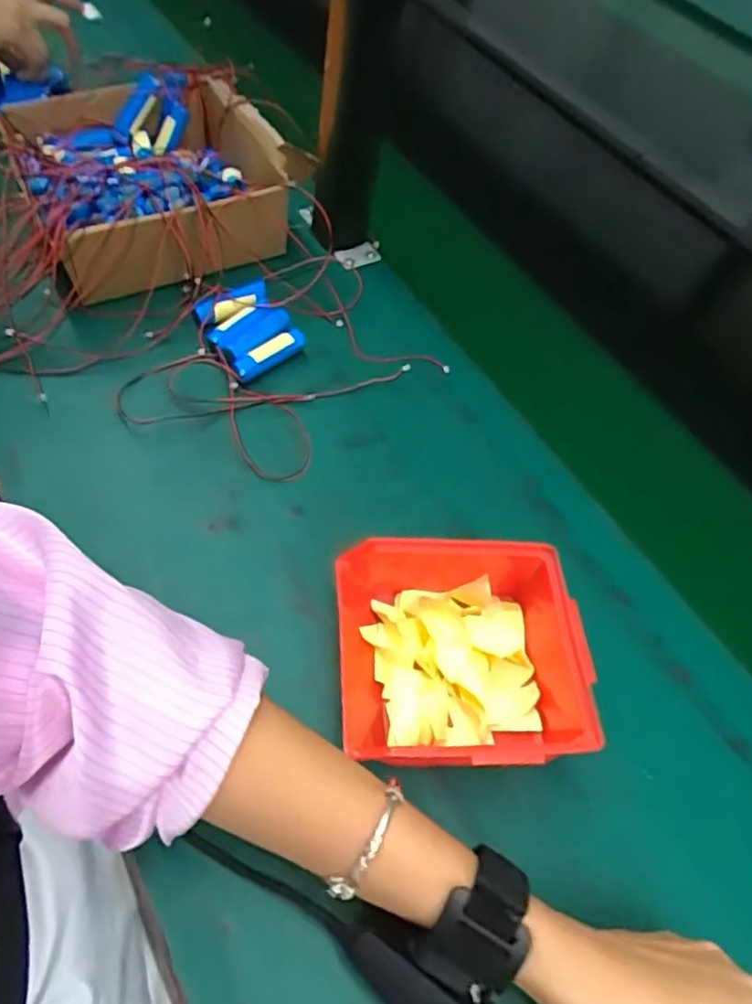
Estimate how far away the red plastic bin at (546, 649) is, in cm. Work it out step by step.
Edge pixels: (339, 658), (592, 659)
True span: about 15.3 cm
Span in the image = sqrt((592 - 339)^2 + (659 - 658)^2) = 253 px
Focal length: about 640 px
Depth = focal length * true span / span in the image = 640 * 15.3 / 253 = 38.7 cm
